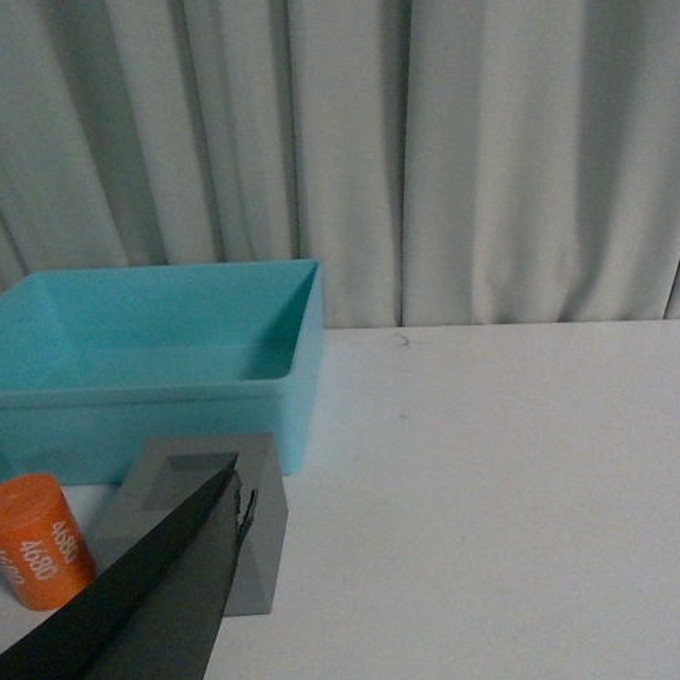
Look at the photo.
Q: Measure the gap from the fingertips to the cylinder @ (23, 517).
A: roughly 33.9 centimetres
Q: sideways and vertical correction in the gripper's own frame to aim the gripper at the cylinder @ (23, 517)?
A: left by 23.4 centimetres, down by 18.6 centimetres
